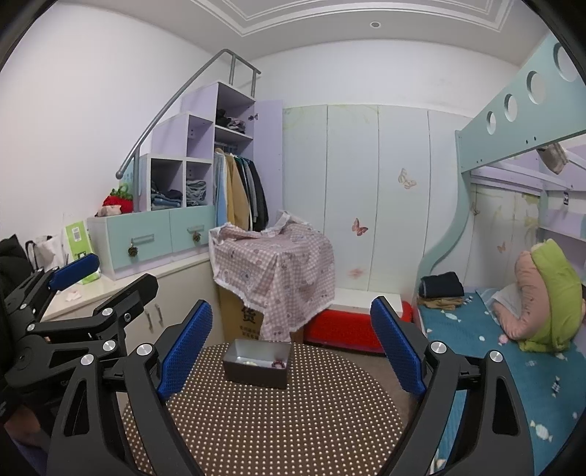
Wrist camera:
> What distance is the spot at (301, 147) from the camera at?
174.1 centimetres
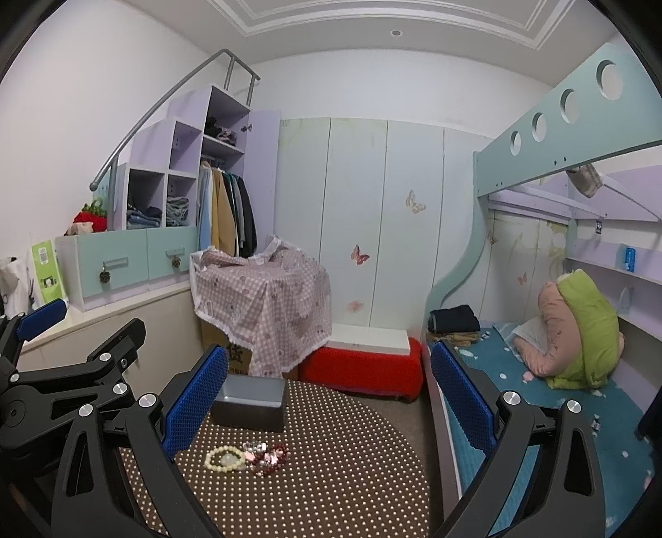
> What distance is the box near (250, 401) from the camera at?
41.1 centimetres
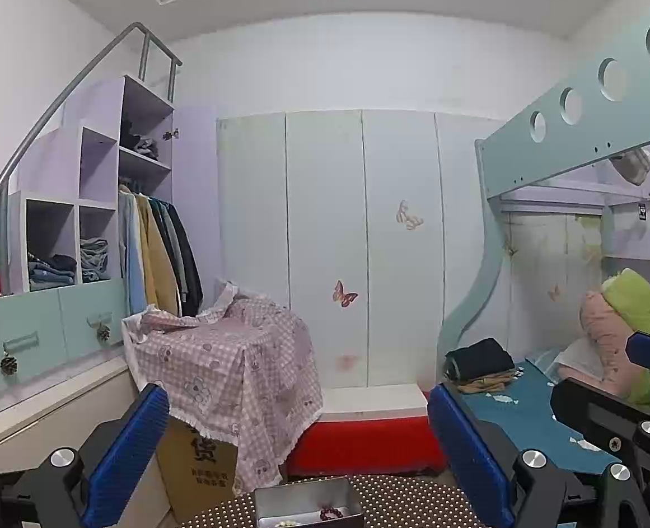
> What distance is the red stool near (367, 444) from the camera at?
142.3 centimetres
